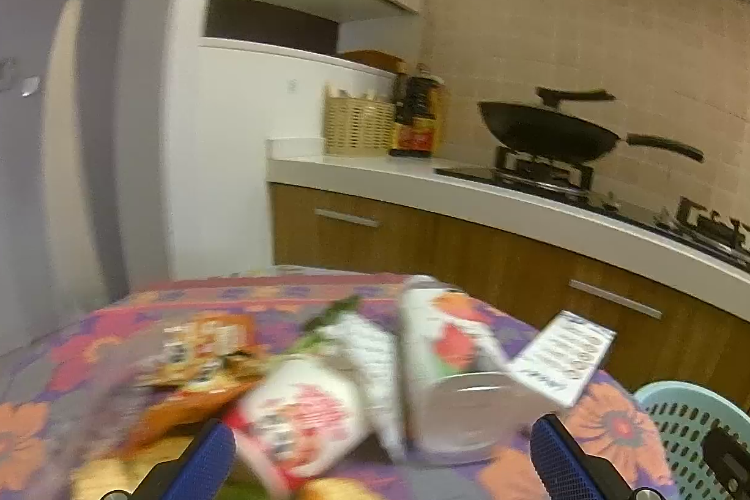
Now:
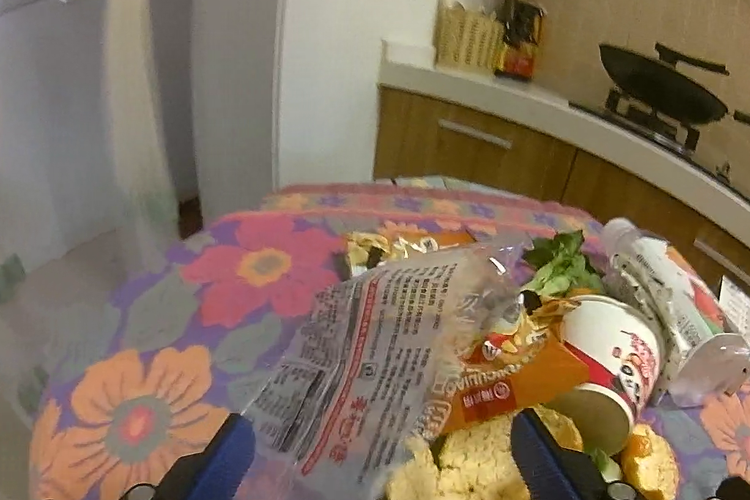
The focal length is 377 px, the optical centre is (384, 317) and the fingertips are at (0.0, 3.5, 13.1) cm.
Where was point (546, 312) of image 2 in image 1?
[243, 373]
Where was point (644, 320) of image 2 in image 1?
[335, 371]
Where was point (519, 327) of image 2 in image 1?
[210, 386]
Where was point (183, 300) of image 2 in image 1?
[45, 372]
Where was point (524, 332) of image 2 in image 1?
[214, 389]
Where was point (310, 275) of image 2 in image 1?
[128, 355]
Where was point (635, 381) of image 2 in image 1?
[282, 430]
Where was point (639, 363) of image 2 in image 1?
[300, 414]
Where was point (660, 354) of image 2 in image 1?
[367, 404]
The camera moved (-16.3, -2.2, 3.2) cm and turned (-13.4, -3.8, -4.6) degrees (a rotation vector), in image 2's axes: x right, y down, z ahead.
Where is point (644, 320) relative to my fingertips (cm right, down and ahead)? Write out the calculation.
Same point in image 1: (335, 371)
Lens distortion: too large to triangulate
Depth by eye ≈ 18.2 cm
Right of the camera ≈ 15.2 cm
Down from the camera ≈ 0.2 cm
Offset = (right, down, depth) - fingertips = (15.2, 0.2, 18.2) - (0.0, 3.5, 13.1) = (15.2, -3.3, 5.1) cm
Would closing now pinch that exact spot? no
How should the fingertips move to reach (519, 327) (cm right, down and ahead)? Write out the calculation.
Same point in image 1: (210, 386)
Lens distortion: too large to triangulate
Depth by eye ≈ 18.8 cm
Right of the camera ≈ 7.0 cm
Down from the camera ≈ 0.5 cm
Offset = (right, down, depth) - fingertips = (7.0, 0.5, 18.8) - (0.0, 3.5, 13.1) = (7.0, -3.0, 5.7) cm
Would closing now pinch that exact spot? no
